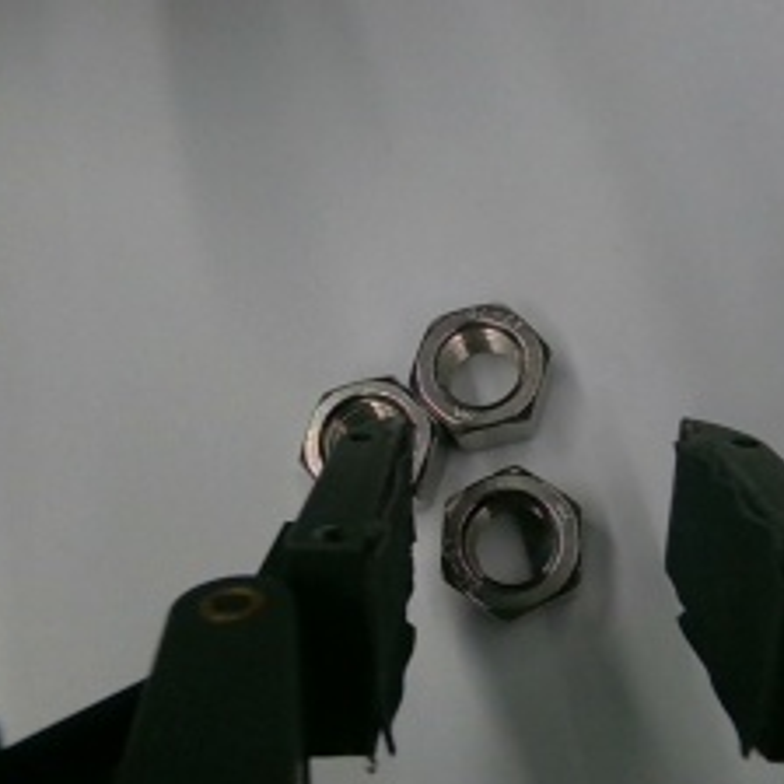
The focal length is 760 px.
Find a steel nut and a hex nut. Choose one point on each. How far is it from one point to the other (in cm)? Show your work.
Steel nut: pixel (512, 495), depth: about 12.1 cm
Hex nut: pixel (369, 400), depth: about 12.7 cm
Gap across the image: about 2.8 cm
Depth gap = 12.7 - 12.1 = 0.6 cm
Distance = sqrt(gap across the image^2 + depth gap^2) = sqrt(2.8^2 + 0.6^2) = 2.9 cm
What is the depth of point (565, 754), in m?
0.115
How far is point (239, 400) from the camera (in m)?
0.139
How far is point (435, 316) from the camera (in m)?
0.139
